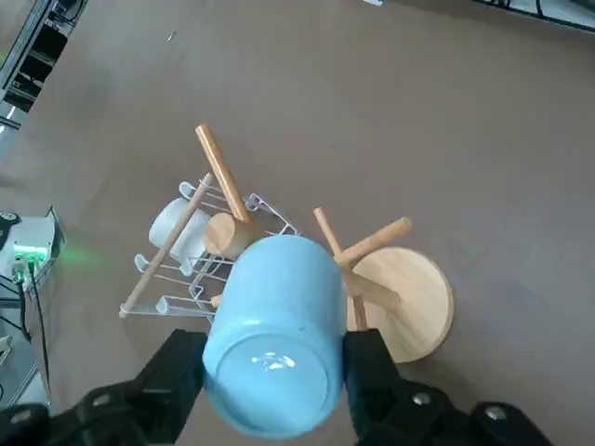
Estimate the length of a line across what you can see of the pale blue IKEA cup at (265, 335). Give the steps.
Actual size ≈ 4.6 cm
Edge pixels: (210, 333), (341, 340)
Size in the image = √((341 - 210)² + (340 - 333)²) = 131 px
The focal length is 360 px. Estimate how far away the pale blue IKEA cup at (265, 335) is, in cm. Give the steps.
Distance from the camera = focal length × actual size / size in the image = 360 × 4.6 / 131 = 12.6 cm
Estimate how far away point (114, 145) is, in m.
1.01
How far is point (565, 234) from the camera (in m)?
0.41
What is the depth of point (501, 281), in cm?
43.0
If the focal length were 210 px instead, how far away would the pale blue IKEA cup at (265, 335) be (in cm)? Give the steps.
Distance from the camera = focal length × actual size / size in the image = 210 × 4.6 / 131 = 7.4 cm
